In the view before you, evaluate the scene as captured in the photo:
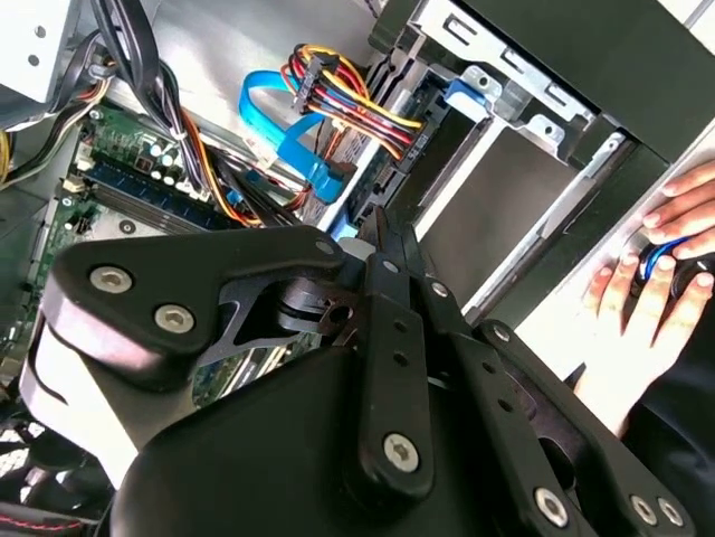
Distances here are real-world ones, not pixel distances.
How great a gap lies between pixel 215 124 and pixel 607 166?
0.258 m

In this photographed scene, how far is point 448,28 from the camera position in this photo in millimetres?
149

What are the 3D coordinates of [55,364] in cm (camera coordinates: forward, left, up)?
(7.3, 5.0, -1.6)

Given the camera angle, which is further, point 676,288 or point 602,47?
point 676,288

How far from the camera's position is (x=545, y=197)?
8.65 inches

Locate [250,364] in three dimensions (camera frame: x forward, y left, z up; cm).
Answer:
(33.1, 7.9, -7.4)

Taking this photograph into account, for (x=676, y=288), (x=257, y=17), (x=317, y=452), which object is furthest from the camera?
(x=676, y=288)

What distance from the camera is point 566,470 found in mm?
97

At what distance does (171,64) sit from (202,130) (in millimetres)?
47

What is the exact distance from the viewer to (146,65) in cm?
19.8

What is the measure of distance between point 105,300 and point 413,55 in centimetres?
18.0

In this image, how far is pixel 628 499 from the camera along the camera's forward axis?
0.081 metres

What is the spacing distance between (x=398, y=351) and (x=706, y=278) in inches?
15.06

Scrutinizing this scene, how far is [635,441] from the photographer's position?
511 mm

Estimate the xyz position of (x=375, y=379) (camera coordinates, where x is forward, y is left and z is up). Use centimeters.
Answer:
(7.7, -0.3, -2.0)

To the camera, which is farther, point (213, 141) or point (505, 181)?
point (213, 141)

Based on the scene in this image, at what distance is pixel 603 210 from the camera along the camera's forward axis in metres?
0.185

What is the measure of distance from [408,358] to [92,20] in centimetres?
23.7

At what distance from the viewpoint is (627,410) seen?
0.455 meters

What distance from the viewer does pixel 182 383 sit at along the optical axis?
2.89 inches

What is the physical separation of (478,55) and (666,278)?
319 mm

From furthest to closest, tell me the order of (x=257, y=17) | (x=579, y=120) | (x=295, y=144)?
(x=257, y=17) → (x=579, y=120) → (x=295, y=144)

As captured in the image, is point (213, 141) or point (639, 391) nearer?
point (213, 141)
